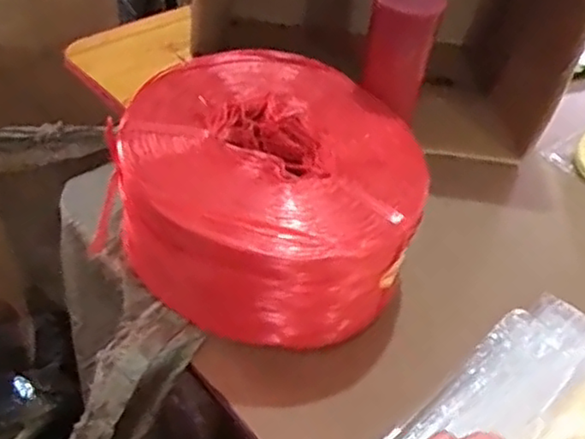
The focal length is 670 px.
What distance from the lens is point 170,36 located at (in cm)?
99.2

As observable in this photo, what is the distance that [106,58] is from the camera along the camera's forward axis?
0.934m

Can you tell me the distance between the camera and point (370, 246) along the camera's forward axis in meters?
0.535

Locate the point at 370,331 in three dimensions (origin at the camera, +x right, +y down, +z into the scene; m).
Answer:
(0.071, 0.102, 0.619)

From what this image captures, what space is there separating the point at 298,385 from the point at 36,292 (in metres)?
0.621

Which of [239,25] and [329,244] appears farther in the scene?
[239,25]

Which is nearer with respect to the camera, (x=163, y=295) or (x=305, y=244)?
(x=305, y=244)

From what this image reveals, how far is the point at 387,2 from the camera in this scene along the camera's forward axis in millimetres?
623

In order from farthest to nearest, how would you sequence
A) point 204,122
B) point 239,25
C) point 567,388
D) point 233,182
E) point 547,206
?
1. point 239,25
2. point 547,206
3. point 204,122
4. point 233,182
5. point 567,388

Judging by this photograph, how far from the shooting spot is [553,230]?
775mm

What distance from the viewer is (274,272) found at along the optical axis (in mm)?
534

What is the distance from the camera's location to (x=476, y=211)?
2.513ft

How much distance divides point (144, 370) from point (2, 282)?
62.3 centimetres

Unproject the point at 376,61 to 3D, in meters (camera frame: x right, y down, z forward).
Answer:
(0.081, -0.153, 0.646)

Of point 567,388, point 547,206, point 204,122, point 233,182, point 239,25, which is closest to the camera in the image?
point 567,388

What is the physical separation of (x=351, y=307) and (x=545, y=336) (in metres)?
0.180

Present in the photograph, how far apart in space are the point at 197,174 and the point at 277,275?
11.0 centimetres

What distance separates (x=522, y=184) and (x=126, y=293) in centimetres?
47.6

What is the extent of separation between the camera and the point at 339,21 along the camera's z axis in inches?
39.90

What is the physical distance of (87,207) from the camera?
719mm

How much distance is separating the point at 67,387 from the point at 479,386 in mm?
593

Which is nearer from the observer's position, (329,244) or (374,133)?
(329,244)

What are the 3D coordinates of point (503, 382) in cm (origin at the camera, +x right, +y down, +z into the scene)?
(17.5, 13.6, 57.7)
